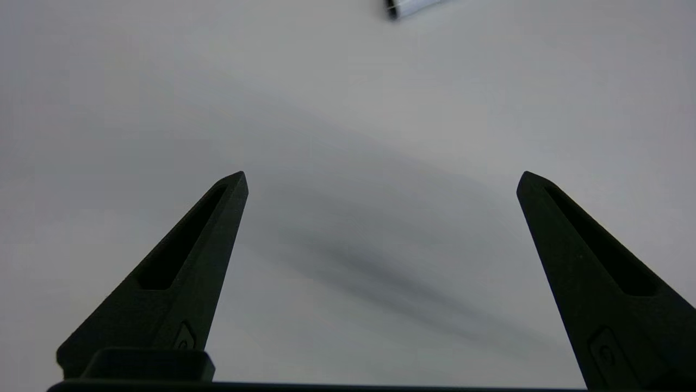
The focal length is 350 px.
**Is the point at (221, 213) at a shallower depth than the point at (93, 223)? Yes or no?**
yes

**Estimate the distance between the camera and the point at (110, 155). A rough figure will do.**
About 26 centimeters.

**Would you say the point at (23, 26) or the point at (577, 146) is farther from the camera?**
The point at (23, 26) is the more distant one.

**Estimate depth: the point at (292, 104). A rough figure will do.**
24 centimeters.

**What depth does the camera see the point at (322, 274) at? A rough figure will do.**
Depth: 24 centimeters.

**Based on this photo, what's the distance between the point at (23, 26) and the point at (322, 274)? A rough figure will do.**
It comes to 29 centimeters.

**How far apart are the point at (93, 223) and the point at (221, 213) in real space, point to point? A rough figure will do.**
Best guess: 22 centimeters.

